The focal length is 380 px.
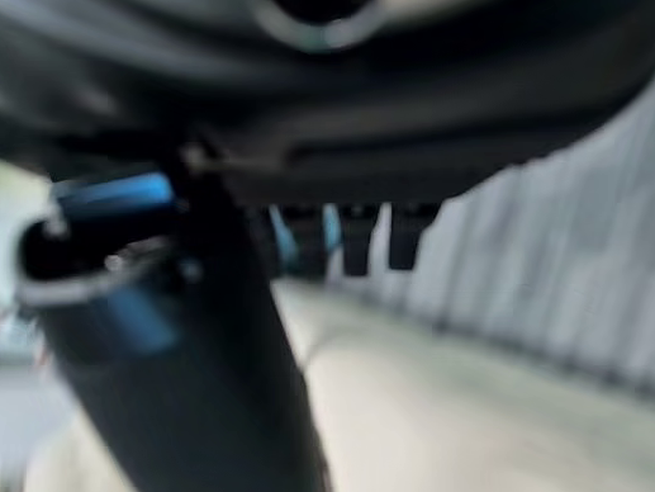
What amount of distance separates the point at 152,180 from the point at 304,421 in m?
0.049

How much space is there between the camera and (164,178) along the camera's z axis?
0.058 m

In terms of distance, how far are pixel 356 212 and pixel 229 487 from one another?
8.9 centimetres

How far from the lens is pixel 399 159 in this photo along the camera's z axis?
0.200ft

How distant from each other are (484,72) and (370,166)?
0.021 metres

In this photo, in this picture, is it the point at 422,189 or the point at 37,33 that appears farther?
the point at 422,189

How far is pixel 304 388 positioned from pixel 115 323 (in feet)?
0.124

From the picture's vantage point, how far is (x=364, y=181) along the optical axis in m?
0.068

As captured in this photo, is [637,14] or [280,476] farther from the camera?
[280,476]

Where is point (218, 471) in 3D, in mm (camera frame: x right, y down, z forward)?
(-18, 38, 63)

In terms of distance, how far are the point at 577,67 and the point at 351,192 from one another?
1.50 inches

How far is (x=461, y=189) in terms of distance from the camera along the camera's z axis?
72mm

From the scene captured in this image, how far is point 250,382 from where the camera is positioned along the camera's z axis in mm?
60

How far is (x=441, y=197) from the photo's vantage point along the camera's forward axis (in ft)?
0.249

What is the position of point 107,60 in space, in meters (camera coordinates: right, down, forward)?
(-0.026, -0.022, 0.049)

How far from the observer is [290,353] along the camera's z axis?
0.226 feet

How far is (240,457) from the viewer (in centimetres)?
6.2

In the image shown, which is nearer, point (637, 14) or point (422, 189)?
point (637, 14)

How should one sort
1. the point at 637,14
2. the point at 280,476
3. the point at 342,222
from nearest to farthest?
the point at 637,14, the point at 280,476, the point at 342,222

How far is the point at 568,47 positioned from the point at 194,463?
0.081 metres

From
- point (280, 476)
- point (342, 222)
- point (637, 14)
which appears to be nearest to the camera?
point (637, 14)

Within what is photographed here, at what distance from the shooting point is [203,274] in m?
0.055

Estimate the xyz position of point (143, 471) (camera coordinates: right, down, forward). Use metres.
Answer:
(-0.030, 0.037, 0.062)
